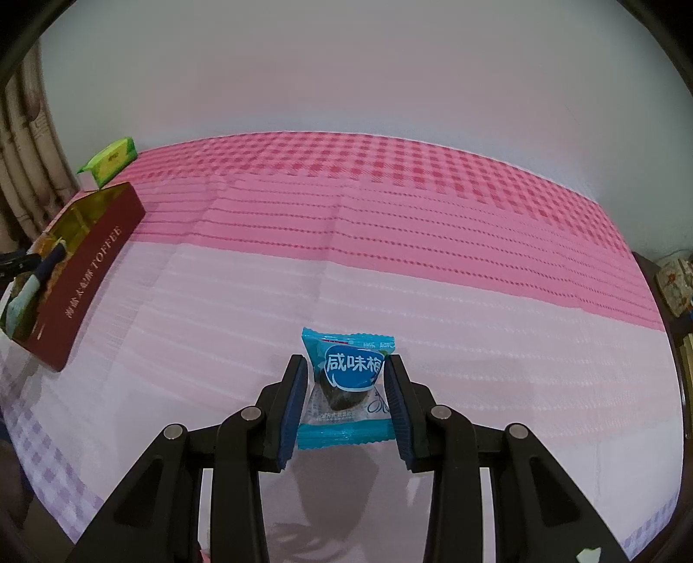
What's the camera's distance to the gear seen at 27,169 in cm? This photo doesn't show any gear.
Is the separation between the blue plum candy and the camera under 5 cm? No
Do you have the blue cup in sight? No
